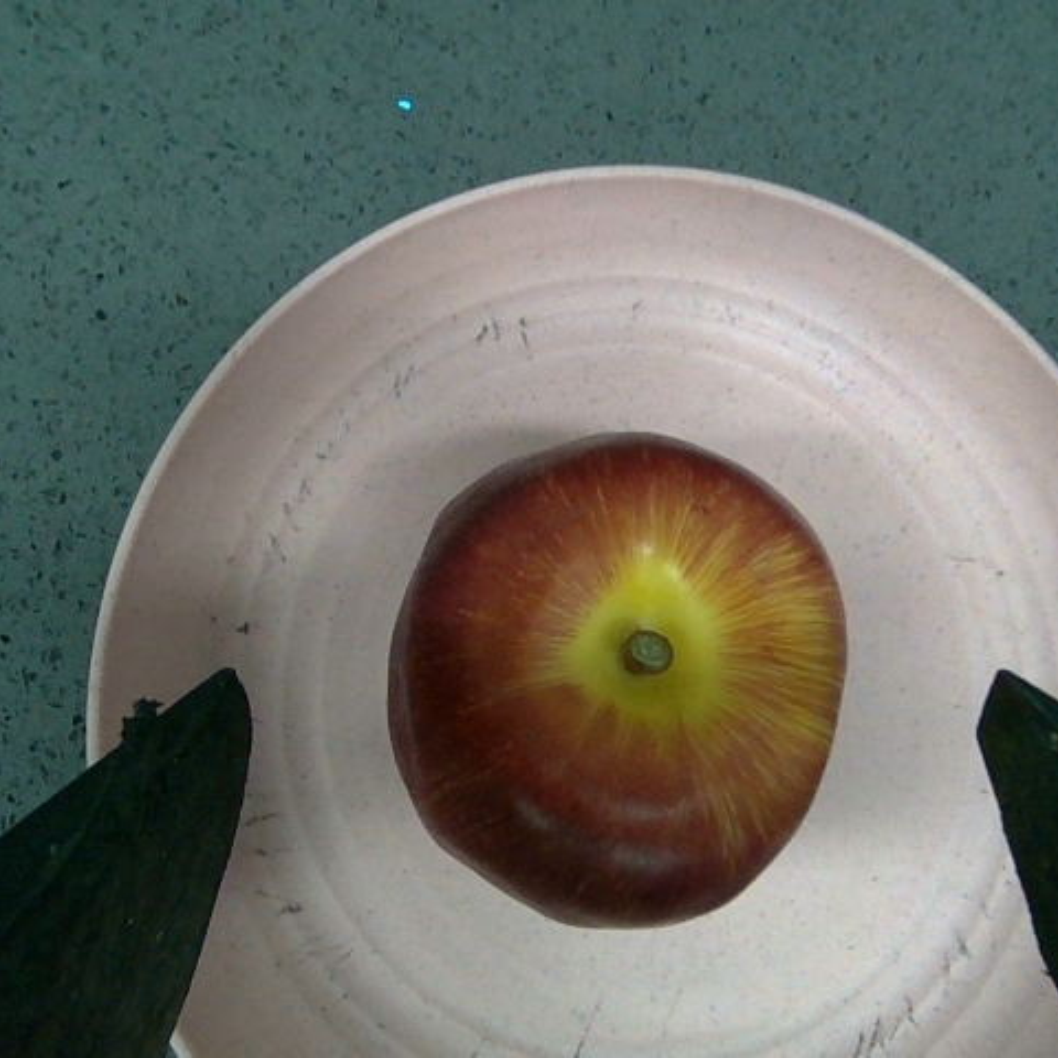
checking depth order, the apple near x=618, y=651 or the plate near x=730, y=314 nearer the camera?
The apple, I think.
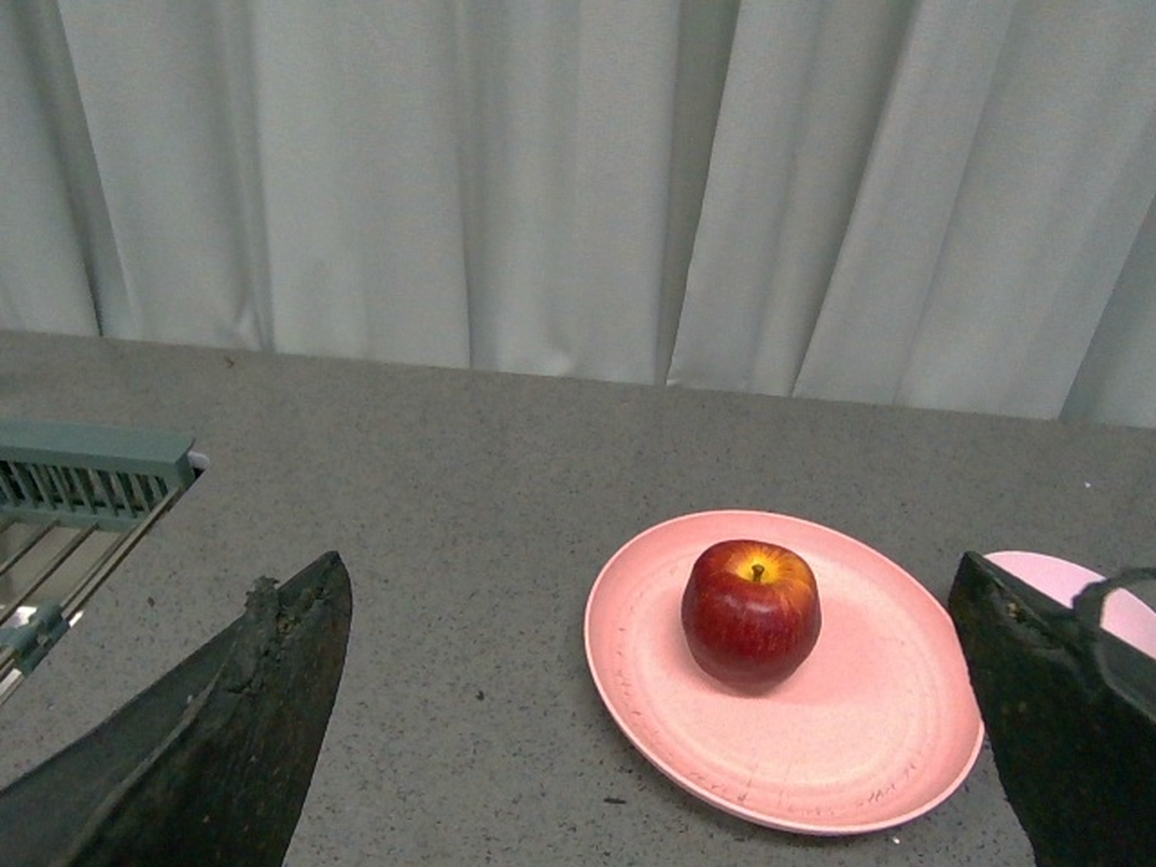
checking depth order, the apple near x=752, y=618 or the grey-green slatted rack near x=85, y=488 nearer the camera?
The apple, I think.
